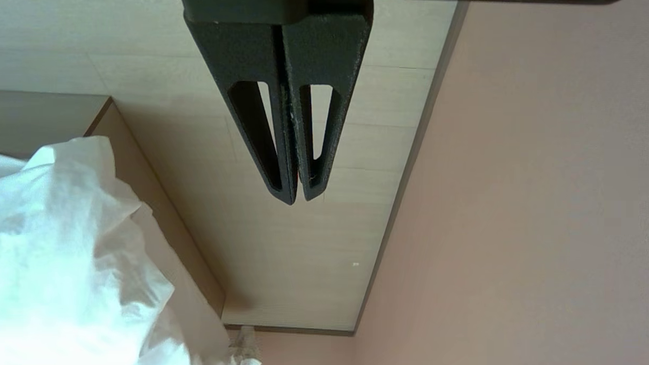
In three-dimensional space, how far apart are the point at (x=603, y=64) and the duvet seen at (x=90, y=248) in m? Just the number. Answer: 0.777
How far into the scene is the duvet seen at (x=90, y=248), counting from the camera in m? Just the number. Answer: 0.619
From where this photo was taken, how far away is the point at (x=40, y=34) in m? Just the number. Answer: 0.834
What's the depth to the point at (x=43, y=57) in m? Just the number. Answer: 0.887
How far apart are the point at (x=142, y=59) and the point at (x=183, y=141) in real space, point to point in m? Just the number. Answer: 0.295
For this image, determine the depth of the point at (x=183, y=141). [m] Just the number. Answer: 1.111
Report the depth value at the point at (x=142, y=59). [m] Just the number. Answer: 0.879
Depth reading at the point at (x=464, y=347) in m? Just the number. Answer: 0.629
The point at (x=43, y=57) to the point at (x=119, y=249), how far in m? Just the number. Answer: 0.596
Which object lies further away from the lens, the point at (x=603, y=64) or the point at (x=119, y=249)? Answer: point at (x=119, y=249)
